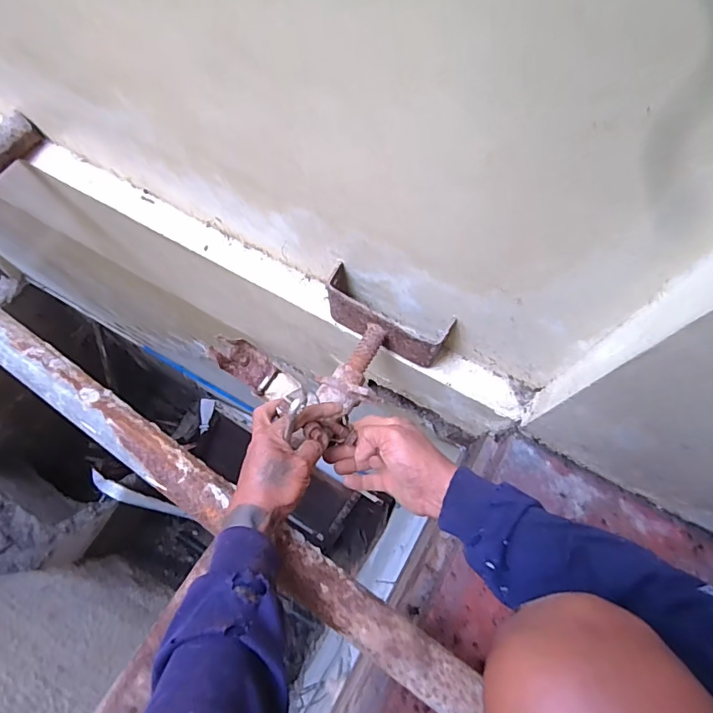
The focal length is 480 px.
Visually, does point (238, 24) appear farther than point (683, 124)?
Yes

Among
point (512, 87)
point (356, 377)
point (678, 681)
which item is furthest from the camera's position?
point (356, 377)

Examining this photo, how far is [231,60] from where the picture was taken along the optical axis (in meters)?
0.39

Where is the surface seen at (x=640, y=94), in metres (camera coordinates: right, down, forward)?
(0.150, -0.139, 0.251)

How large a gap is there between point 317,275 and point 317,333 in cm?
10.7

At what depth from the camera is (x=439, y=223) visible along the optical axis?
432mm

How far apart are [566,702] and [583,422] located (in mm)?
337

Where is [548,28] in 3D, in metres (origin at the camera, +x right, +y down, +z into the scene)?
(0.100, -0.171, 0.247)

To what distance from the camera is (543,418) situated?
557mm

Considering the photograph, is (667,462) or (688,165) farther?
(667,462)

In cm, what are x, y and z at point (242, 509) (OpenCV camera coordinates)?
(-10.0, 13.4, 41.7)

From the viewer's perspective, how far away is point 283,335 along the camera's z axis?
0.88 metres

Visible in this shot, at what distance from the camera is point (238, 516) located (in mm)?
413

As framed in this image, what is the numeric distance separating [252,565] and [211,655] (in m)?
0.07

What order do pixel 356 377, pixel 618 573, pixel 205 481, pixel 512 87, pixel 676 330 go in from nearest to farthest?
pixel 512 87, pixel 676 330, pixel 618 573, pixel 205 481, pixel 356 377

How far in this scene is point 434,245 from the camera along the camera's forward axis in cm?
46.7

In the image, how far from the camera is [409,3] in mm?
281

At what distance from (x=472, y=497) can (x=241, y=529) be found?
205mm

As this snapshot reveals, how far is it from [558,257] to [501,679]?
11.91 inches

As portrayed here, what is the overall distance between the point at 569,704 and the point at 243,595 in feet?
0.77

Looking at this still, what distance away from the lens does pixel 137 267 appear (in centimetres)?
101.3

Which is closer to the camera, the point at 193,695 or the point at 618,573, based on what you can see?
the point at 193,695

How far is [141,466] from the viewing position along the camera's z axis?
1.626 ft
